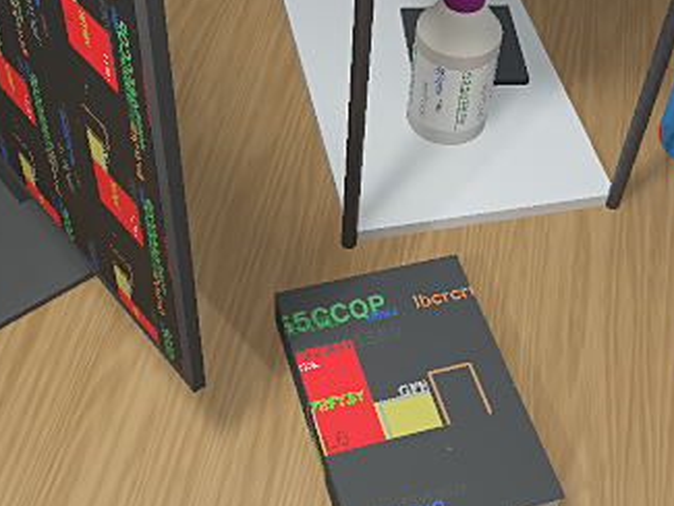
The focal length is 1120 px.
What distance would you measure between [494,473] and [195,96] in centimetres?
40.3

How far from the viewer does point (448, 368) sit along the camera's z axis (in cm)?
70.7

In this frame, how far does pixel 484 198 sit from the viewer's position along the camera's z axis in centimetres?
82.3

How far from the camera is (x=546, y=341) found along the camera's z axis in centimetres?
76.0

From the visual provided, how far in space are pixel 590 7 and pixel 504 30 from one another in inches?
4.03

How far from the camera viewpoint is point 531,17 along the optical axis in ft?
3.185

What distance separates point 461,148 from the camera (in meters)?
0.853

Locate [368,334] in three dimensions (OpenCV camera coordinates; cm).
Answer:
(2.0, 5.3, 72.1)

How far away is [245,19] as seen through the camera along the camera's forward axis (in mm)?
956

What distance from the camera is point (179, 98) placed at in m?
0.894

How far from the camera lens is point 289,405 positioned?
0.723m

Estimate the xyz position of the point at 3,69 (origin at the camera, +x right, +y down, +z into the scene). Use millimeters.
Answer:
(-186, -103, 626)
